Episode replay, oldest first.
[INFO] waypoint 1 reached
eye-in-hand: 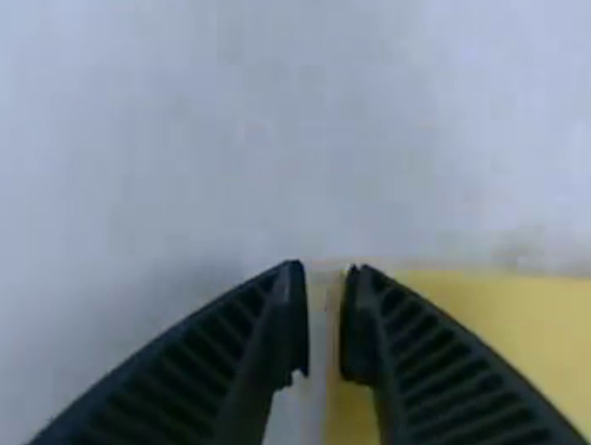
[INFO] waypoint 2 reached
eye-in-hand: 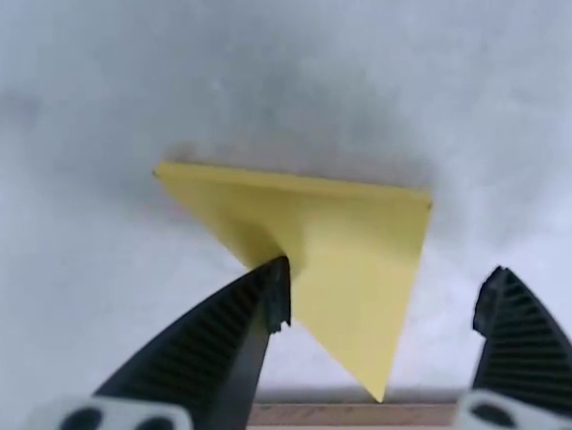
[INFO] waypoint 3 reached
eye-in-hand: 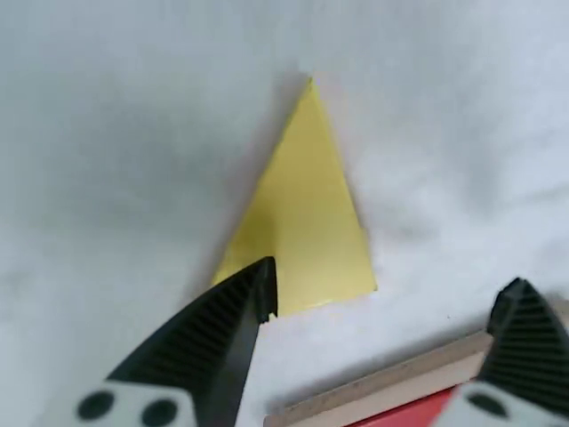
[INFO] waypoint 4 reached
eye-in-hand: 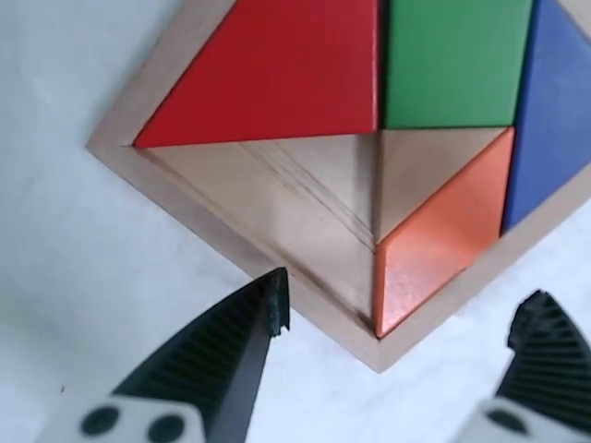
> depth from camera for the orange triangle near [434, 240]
The orange triangle near [434, 240] sits about 12.9 cm away.
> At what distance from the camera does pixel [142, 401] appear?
Maybe 7.7 cm.
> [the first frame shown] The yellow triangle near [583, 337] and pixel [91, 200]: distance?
It comes to 10.0 cm.
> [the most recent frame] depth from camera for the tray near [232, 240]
Roughly 13.7 cm from the viewpoint.
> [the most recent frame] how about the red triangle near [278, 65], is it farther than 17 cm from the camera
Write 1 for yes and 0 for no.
0
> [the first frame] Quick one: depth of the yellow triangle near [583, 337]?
14.0 cm, roughly.
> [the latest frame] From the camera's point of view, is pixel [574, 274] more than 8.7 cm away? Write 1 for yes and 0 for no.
1
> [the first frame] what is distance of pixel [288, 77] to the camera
Maybe 15.5 cm.
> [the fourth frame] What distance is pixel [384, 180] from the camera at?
Close to 12.2 cm.
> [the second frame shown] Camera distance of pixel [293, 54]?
About 10.7 cm.
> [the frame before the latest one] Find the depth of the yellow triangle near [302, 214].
Approximately 13.9 cm.
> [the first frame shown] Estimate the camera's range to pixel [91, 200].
Roughly 16.2 cm.
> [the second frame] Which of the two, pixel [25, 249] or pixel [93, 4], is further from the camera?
Pixel [25, 249] is the farther one.
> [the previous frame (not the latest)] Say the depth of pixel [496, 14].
Roughly 12.0 cm.
